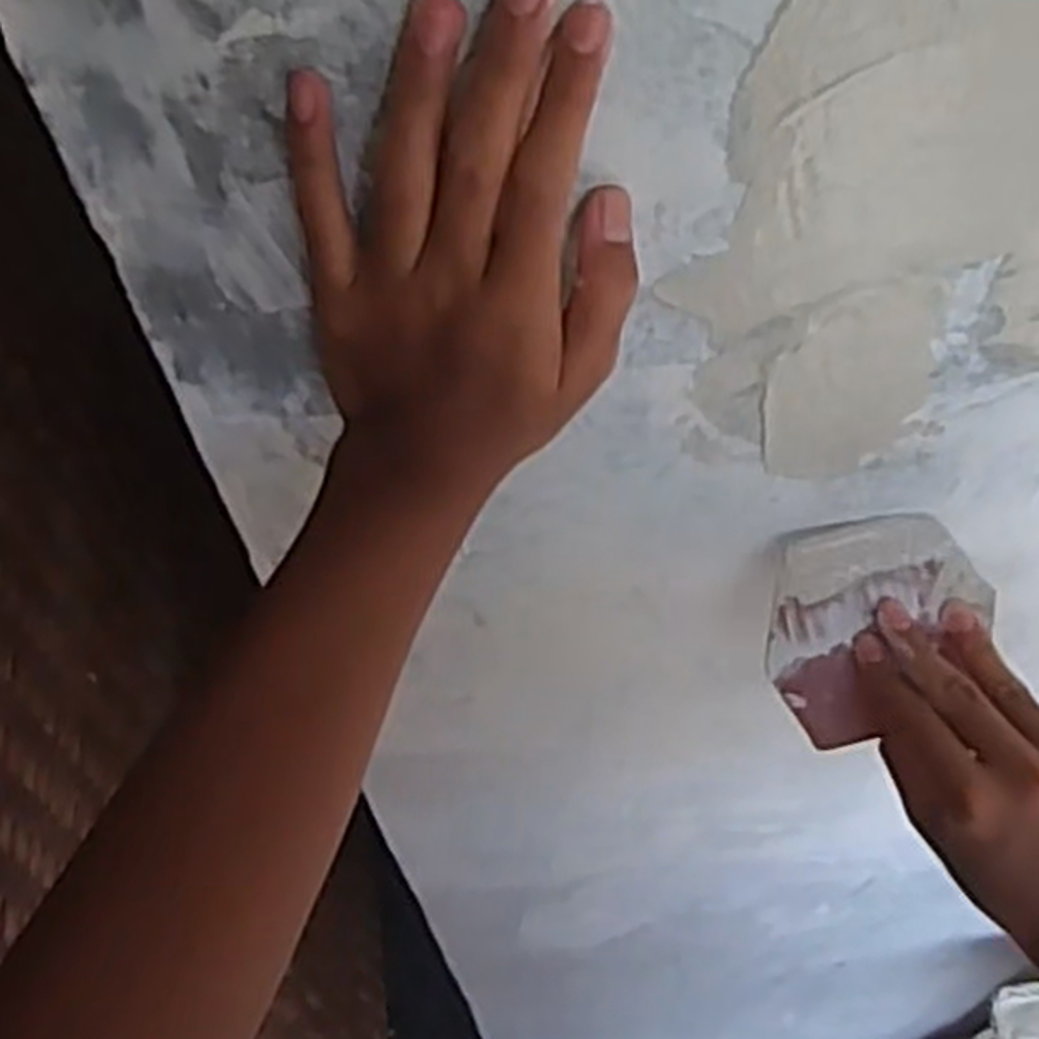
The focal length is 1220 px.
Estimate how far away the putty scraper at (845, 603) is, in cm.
53.6
